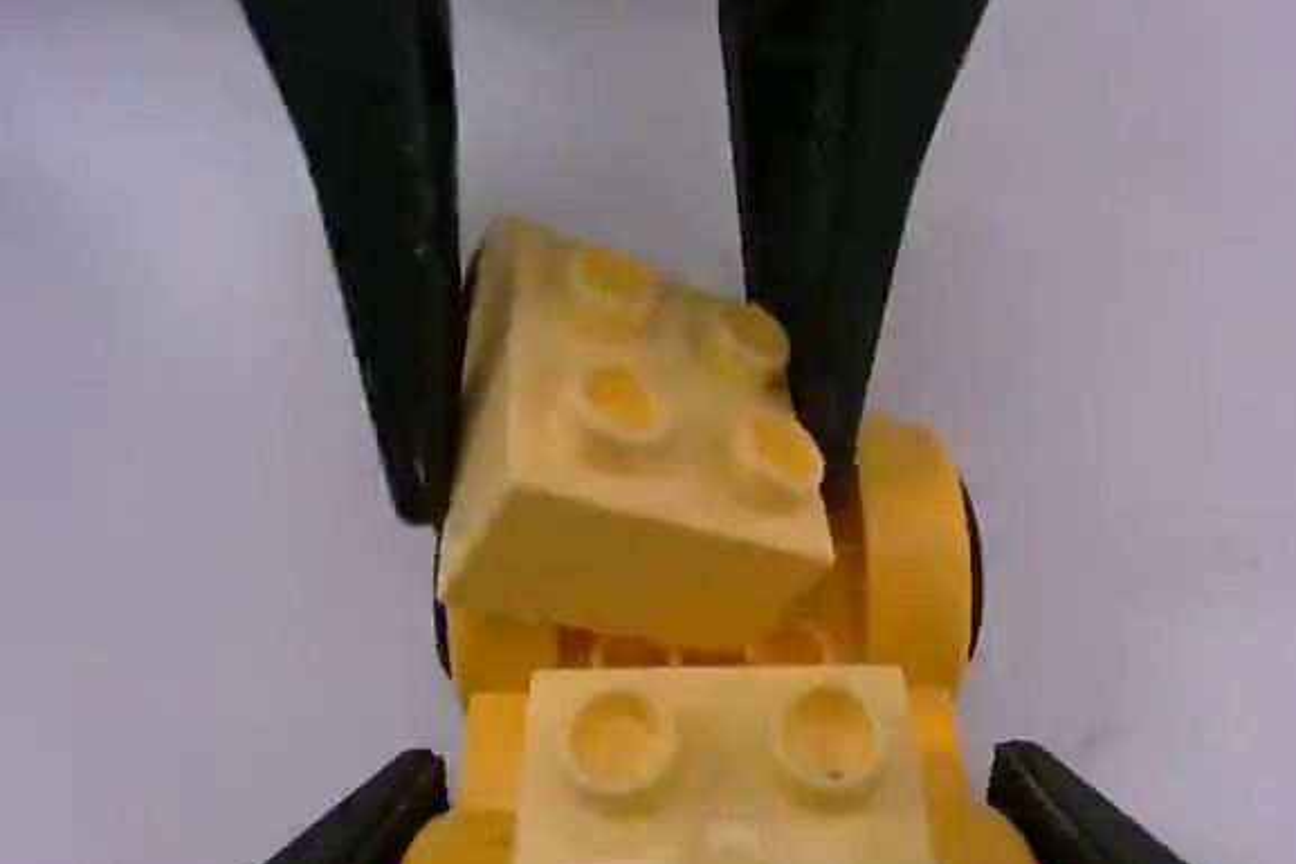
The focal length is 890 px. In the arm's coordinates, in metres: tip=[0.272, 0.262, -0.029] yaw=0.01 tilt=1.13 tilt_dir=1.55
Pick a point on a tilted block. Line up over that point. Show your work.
Tilted block: pixel (625, 432)
Spot straight below the gripper: (727, 797)
Error right in the image ~ -0.011 m
Error up in the image ~ 0.020 m
Image right, in the arm's axes = (cos(yaw), sin(yaw)) = (cos(0.01), sin(0.01)) = (1.000, 0.010)
Image up, in the arm's axes = (-sin(yaw), cos(yaw)) = (-0.010, 1.000)
Move = error right * image right + error up * image up = -0.011 * (1.000, 0.010) + 0.020 * (-0.010, 1.000) = (-0.011, 0.020) m
Target = tip + move = (0.272, 0.262) + (-0.011, 0.020) = (0.261, 0.282) m
Length of the move = sqrt((-0.011)**2 + 0.020**2) = 0.023 m
Lined up to begin with (within 0.02 m)? 0.023 >= 0.02, so no
